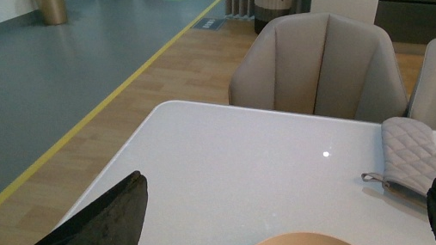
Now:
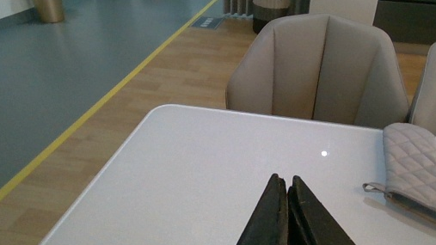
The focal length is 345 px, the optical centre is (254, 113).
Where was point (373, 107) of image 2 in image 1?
[373, 103]
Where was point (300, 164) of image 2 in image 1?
[301, 156]
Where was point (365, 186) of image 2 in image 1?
[363, 176]
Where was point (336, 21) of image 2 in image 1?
[336, 19]
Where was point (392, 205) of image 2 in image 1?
[390, 194]
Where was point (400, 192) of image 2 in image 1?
[397, 181]
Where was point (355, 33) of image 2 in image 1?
[355, 30]
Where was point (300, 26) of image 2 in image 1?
[301, 24]
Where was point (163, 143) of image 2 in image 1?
[169, 137]
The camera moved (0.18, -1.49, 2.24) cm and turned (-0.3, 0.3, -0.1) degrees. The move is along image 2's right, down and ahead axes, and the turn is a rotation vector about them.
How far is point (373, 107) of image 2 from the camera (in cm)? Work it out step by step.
In image 1: (373, 103)
Lens distortion: small
Without the rotation = (373, 103) rotated by (0.3, -0.3, 0.1) degrees = (371, 101)
Shift in y = 101 - 107 = -6 px, too small to triangulate
Depth by eye ≈ 83.6 cm
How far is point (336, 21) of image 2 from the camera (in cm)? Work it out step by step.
In image 1: (336, 19)
Lens distortion: small
Without the rotation = (336, 19) rotated by (0.3, -0.3, 0.1) degrees = (334, 17)
Shift in y = 17 - 21 = -4 px, too small to triangulate
Depth by eye ≈ 83.4 cm
